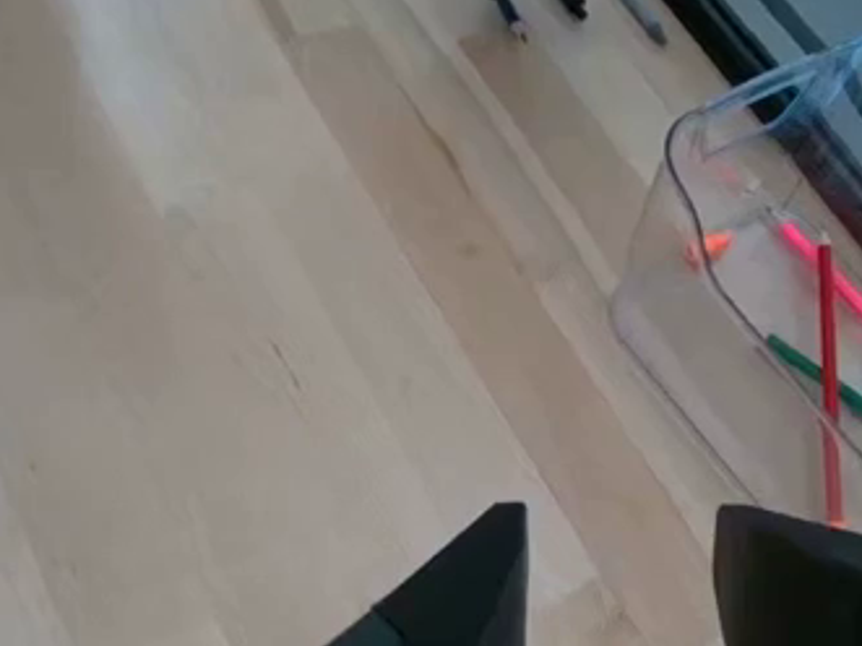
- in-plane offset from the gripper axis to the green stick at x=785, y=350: right: 4.4 inches / down: 2.6 inches
